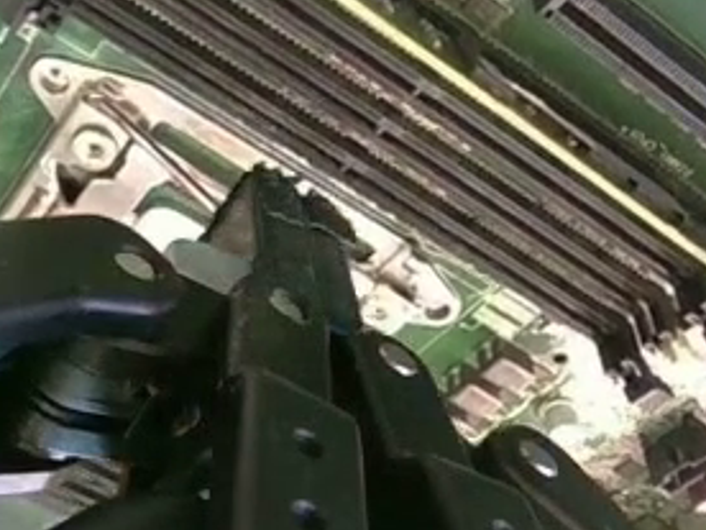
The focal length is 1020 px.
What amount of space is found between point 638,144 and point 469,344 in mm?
58

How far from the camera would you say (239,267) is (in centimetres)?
13.2

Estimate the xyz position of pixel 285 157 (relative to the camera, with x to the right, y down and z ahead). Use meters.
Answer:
(-0.013, -0.021, 0.198)

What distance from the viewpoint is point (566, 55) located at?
0.18m

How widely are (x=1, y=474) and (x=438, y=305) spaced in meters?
0.14

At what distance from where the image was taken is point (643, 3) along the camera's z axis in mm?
181

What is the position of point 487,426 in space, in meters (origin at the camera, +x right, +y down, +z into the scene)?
(0.031, 0.039, 0.248)

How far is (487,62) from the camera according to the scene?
0.18m

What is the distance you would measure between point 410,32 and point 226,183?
46 mm

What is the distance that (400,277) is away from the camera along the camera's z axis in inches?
8.46

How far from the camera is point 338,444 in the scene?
94 mm

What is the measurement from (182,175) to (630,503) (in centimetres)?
14.8

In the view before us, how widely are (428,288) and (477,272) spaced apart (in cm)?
1.1

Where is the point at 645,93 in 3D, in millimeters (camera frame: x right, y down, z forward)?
(50, -29, 184)

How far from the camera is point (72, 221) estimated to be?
0.357 ft

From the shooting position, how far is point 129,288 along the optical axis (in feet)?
0.34

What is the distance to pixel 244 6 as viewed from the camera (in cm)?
17.6
